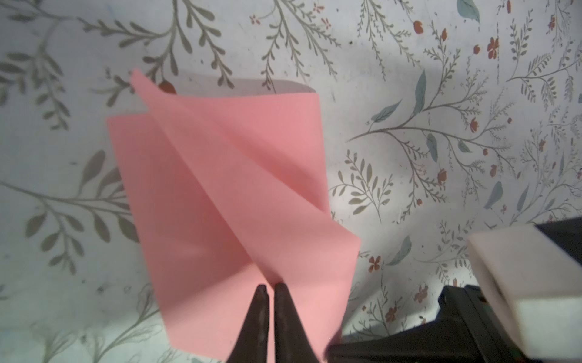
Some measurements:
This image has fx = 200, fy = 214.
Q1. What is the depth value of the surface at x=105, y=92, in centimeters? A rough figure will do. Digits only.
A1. 8

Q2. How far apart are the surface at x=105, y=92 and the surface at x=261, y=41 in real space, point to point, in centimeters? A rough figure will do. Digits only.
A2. 7

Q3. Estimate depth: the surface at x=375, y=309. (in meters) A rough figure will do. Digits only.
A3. 0.15

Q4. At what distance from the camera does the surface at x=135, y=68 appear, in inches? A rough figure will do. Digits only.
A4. 3

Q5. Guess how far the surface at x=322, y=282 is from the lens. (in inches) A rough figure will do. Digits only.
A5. 5

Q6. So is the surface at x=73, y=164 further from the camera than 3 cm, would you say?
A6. Yes.

